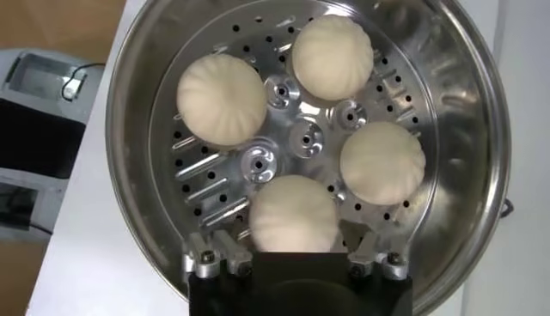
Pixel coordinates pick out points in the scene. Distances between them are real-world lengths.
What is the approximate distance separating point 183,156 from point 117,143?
72mm

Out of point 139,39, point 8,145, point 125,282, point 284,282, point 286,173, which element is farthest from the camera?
point 8,145

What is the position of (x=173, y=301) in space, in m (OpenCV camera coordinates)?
(-0.138, 0.187, 0.367)

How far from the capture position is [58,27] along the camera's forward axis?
3.432 ft

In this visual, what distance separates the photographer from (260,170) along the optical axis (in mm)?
257

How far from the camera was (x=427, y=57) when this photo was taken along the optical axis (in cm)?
25.4

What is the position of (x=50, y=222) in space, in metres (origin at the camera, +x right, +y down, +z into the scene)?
(-0.657, 0.183, 0.804)

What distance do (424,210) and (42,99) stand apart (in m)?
1.03

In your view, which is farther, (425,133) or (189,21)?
(425,133)

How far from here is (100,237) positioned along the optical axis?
14.32 inches

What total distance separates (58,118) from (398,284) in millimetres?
970

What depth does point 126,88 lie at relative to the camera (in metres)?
0.19

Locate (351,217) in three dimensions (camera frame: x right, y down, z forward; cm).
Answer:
(7.1, 5.7, 27.5)

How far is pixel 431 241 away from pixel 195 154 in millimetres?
215

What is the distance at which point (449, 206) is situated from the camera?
23.2 centimetres

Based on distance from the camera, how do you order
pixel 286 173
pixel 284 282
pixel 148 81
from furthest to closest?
pixel 286 173 > pixel 148 81 > pixel 284 282

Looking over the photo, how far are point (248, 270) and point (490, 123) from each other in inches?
8.23

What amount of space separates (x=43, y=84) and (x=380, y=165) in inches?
42.38

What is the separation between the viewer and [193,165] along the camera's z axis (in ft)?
0.82

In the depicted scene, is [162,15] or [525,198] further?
[525,198]

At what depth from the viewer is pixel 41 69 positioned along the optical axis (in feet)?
2.90

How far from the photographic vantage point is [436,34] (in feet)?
0.77

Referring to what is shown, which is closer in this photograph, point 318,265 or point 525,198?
point 318,265
